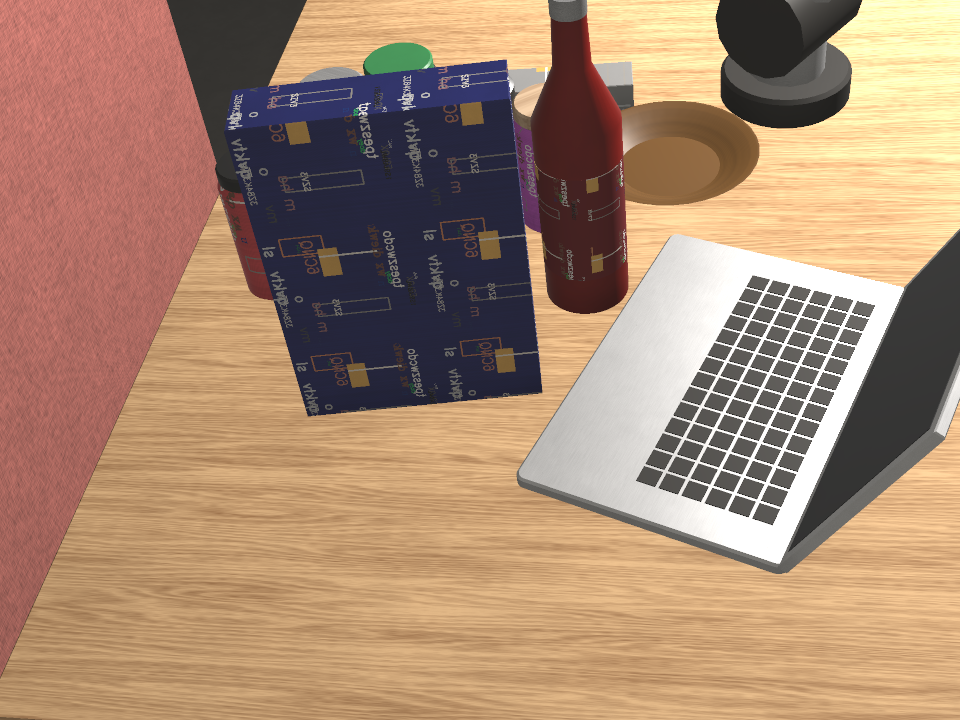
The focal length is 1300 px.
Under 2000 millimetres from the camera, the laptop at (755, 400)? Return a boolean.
true
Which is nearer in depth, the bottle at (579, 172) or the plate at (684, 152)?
the bottle
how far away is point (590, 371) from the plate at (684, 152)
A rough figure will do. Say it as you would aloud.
three hundred thirty-six millimetres
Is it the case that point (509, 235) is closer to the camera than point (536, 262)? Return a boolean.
true
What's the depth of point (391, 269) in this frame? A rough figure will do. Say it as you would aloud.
one thousand fourteen millimetres
